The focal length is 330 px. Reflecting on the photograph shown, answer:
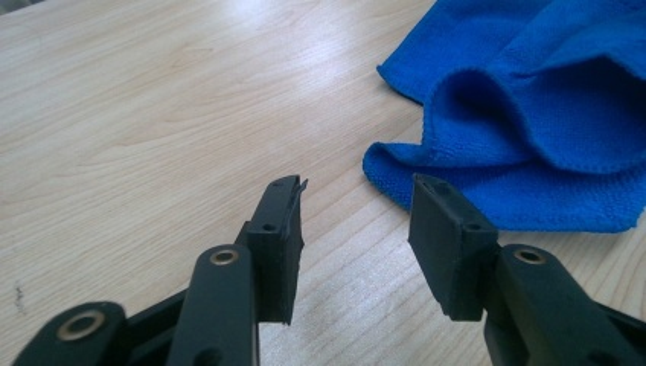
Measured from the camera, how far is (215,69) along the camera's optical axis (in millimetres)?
231

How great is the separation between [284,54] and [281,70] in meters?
0.019

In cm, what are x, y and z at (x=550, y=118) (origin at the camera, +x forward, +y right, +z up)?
(15.8, 11.0, 3.1)

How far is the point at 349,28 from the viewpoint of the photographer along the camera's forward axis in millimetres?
247

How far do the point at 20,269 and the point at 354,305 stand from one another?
0.515 feet

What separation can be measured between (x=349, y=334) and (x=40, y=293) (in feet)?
0.456

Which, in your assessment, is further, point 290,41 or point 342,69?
point 290,41

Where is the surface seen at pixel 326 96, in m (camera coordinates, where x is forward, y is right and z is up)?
(0.206, 0.002, 0.054)

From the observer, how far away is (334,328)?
13.0 centimetres

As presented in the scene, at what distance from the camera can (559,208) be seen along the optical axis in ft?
0.460

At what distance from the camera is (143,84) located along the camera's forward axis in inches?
8.93

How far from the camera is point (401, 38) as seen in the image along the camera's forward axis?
0.769ft

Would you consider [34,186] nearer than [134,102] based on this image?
Yes

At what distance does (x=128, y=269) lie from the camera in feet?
0.494

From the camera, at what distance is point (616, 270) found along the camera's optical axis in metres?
0.134

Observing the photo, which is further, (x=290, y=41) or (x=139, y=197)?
(x=290, y=41)

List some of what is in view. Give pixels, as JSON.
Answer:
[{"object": "folded cloth", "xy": [534, 115]}]

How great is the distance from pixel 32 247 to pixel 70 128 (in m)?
0.083
